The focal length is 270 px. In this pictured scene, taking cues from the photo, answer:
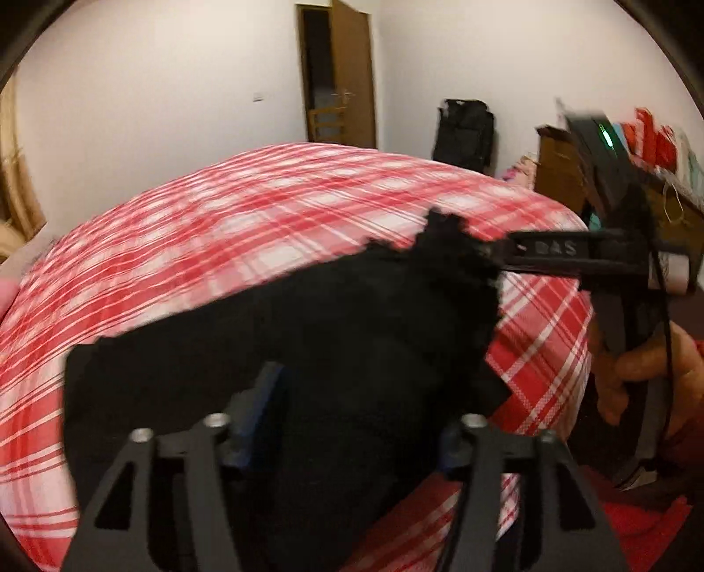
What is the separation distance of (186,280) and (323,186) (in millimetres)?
387

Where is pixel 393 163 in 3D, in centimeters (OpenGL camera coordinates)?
(15.7, 43.3, -76.9)

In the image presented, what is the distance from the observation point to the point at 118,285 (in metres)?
0.337

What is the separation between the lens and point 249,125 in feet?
6.089

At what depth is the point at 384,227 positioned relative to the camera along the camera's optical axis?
1.275 feet

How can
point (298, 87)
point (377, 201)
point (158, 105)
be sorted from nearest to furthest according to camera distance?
point (377, 201)
point (158, 105)
point (298, 87)

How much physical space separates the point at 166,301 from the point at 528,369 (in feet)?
1.340

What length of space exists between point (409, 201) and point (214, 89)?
2.158 m

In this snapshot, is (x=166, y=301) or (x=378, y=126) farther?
(x=378, y=126)

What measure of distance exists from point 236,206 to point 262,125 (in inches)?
77.92

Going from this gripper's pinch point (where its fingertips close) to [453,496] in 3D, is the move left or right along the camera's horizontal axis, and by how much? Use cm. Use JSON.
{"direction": "right", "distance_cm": 6.7}

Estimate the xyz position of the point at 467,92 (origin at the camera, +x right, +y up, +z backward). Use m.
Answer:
(1.024, 1.716, -1.562)

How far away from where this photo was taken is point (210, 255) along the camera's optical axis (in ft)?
1.232

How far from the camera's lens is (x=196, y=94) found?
1.423m

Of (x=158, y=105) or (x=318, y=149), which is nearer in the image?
(x=318, y=149)

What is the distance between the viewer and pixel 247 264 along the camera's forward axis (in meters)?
0.339

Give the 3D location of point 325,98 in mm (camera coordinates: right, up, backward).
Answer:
(-225, 2431, -2604)

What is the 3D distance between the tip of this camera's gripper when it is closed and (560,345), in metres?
0.231

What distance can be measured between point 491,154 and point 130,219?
2335 millimetres

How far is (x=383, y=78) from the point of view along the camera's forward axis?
87.90 inches

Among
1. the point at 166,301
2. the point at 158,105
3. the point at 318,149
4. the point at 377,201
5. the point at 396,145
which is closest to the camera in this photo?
the point at 166,301

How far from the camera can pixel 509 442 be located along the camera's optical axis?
0.208 ft

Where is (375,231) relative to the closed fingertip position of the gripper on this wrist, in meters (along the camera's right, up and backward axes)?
(0.046, 0.133, -0.248)

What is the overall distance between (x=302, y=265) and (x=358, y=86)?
2.738 meters

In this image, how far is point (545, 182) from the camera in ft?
3.579

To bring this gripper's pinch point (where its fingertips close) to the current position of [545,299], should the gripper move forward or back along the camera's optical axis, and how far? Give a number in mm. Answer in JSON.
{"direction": "forward", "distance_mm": 127}

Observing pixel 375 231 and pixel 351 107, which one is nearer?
pixel 375 231
